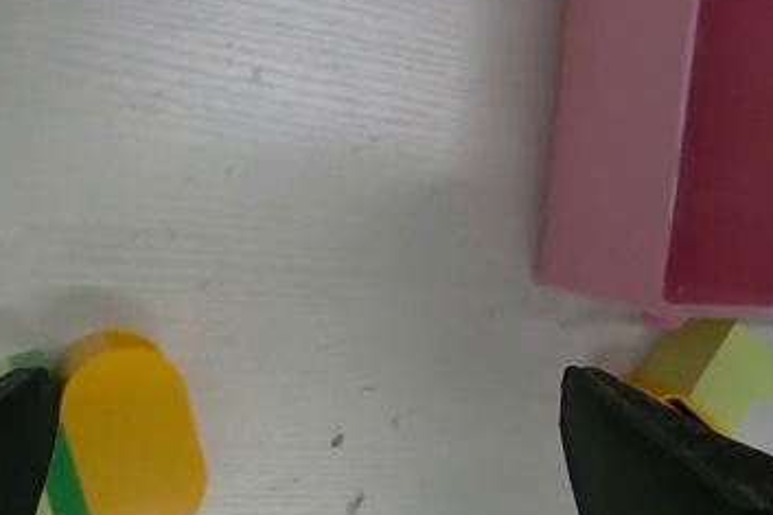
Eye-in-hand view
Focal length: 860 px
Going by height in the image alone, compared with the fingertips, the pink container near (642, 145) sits higher.
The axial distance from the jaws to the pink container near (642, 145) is 138 mm.
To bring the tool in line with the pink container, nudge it right.
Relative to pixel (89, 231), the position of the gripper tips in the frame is lower.
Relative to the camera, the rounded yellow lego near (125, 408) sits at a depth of 261 mm.
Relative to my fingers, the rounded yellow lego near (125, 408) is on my left.
